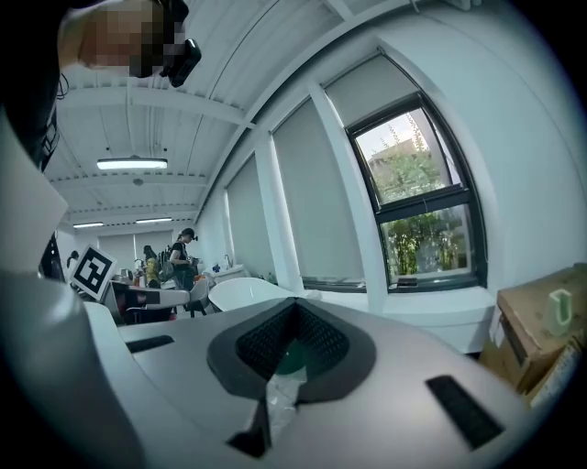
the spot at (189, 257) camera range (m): 1.76
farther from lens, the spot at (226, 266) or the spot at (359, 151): spot at (226, 266)
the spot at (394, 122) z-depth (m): 0.82
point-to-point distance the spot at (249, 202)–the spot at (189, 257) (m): 1.27
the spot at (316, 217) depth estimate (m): 1.28
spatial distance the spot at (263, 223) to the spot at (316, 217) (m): 0.89
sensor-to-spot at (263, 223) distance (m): 1.89
